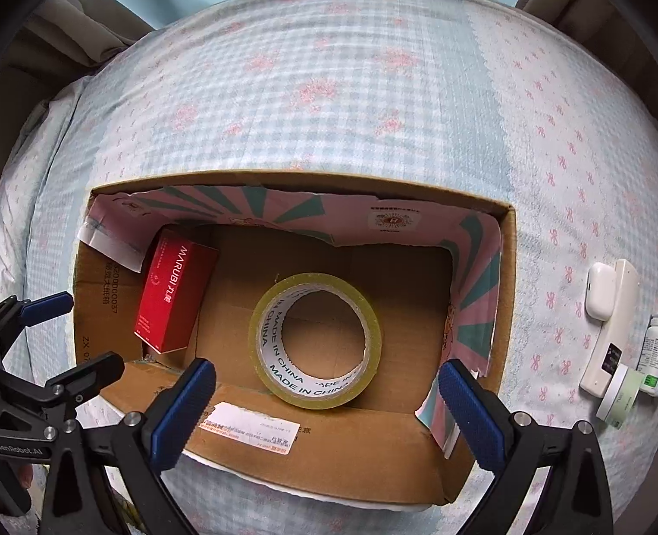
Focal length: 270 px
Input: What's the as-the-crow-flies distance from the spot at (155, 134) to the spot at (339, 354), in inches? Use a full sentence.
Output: distance from the spot at (155, 134) to the spot at (339, 354) is roughly 13.6 in
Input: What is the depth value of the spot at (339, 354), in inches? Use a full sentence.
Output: The camera sees the spot at (339, 354) at a depth of 7.6 in.
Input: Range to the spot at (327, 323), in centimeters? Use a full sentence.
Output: Measured from the camera, the spot at (327, 323) is 19.6 cm away.
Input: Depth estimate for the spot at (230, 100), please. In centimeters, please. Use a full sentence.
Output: The spot at (230, 100) sits 24.0 cm from the camera.
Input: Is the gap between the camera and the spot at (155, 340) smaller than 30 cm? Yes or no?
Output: Yes.
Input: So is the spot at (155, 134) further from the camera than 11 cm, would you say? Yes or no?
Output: Yes.
